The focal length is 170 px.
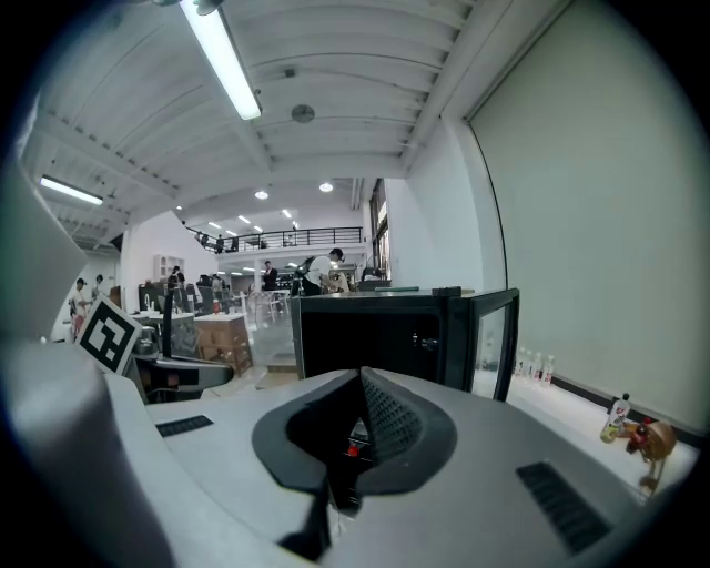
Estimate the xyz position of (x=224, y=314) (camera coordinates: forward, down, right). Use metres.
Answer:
(2.061, 0.442, -1.953)

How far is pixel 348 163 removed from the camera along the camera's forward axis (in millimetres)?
2215

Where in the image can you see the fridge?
(365, 332)

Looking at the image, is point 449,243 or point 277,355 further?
point 277,355

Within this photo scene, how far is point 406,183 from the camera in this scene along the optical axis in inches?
93.75

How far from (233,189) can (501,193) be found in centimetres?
347.9

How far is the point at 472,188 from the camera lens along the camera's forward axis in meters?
1.106

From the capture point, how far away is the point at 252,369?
2003mm

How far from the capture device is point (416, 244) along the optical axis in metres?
2.275

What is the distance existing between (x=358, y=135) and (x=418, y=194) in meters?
1.137

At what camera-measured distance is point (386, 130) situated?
1.725 metres

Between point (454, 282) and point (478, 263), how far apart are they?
0.368 meters

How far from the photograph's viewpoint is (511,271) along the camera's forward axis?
1060 mm

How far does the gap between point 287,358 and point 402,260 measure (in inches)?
92.94

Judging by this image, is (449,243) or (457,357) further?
(449,243)

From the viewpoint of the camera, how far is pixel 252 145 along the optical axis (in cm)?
150.3

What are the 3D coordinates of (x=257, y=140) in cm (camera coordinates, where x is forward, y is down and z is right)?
(155.3, -182.7, -127.5)

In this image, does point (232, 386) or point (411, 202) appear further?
point (411, 202)
